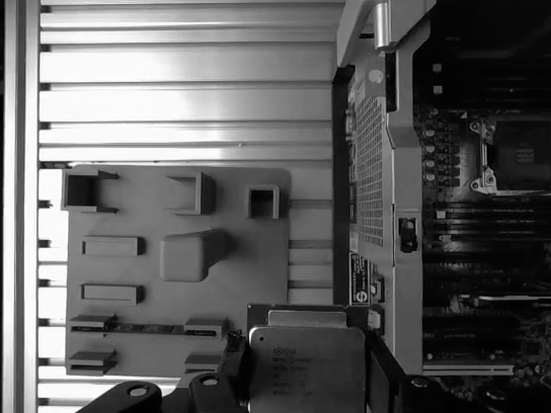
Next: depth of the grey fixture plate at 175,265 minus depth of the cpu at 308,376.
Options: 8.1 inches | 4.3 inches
4.3 inches
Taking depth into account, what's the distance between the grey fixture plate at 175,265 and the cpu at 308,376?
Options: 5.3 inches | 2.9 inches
5.3 inches
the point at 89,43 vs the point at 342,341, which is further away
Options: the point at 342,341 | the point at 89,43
the point at 89,43
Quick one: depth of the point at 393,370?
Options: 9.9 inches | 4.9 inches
4.9 inches
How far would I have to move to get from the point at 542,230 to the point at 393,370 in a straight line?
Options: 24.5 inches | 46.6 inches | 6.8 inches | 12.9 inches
12.9 inches
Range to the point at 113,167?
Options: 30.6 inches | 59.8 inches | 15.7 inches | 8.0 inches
15.7 inches
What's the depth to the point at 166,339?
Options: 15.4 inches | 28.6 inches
15.4 inches
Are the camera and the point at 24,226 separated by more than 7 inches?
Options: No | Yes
Yes
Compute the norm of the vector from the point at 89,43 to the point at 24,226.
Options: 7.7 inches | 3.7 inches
7.7 inches
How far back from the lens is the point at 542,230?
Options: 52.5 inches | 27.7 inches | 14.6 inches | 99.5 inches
14.6 inches
